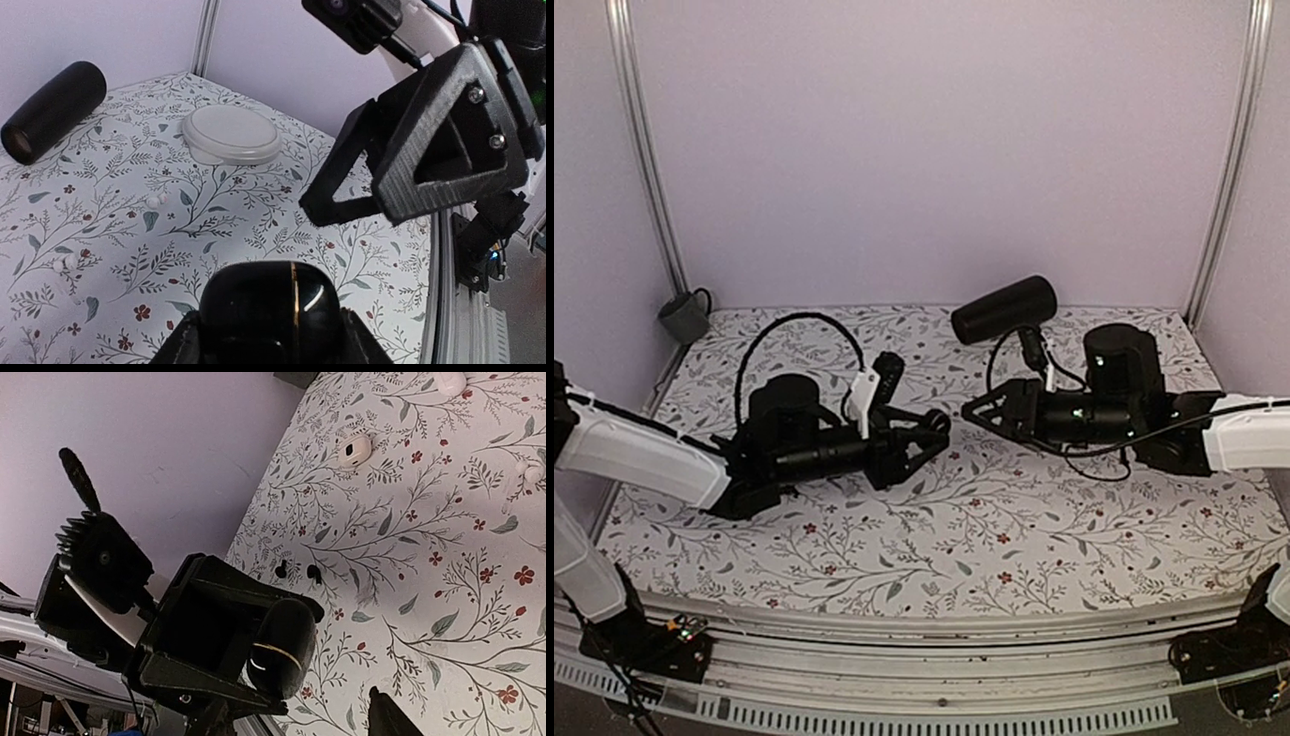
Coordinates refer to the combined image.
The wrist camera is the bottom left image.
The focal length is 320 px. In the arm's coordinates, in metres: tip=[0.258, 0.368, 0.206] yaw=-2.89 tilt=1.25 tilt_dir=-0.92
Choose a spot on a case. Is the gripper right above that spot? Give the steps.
Case: at (280, 647)
Where the gripper would land: (491, 705)
Offset right in the picture ~ -0.018 m
Offset up in the picture ~ 0.027 m
Picture right, in the arm's axes = (cos(yaw), sin(yaw)) = (cos(-2.89), sin(-2.89)) = (-0.969, -0.249)
Picture up, in the arm's axes = (-sin(yaw), cos(yaw)) = (0.249, -0.969)
Move = offset right * picture right + offset up * picture up = -0.018 * (-0.969, -0.249) + 0.027 * (0.249, -0.969) = (0.024, -0.022) m
New position = tip + move = (0.258, 0.368) + (0.024, -0.022) = (0.282, 0.346) m
Length of the move = sqrt(0.024**2 + (-0.022)**2) = 0.033 m
Lined up (within 0.02 m)? 0.033 >= 0.02, so no
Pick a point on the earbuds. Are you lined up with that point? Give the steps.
Earbuds: at (280, 571)
Where the gripper would land: (491, 705)
Offset right in the picture ~ -0.245 m
Offset up in the picture ~ 0.237 m
Picture right, in the arm's axes = (cos(yaw), sin(yaw)) = (cos(-2.89), sin(-2.89)) = (-0.969, -0.249)
Picture up, in the arm's axes = (-sin(yaw), cos(yaw)) = (0.249, -0.969)
Move = offset right * picture right + offset up * picture up = -0.245 * (-0.969, -0.249) + 0.237 * (0.249, -0.969) = (0.296, -0.169) m
New position = tip + move = (0.258, 0.368) + (0.296, -0.169) = (0.554, 0.199) m
Length of the move = sqrt(0.296**2 + (-0.169)**2) = 0.341 m
Lined up (within 0.02 m)? 0.341 >= 0.02, so no
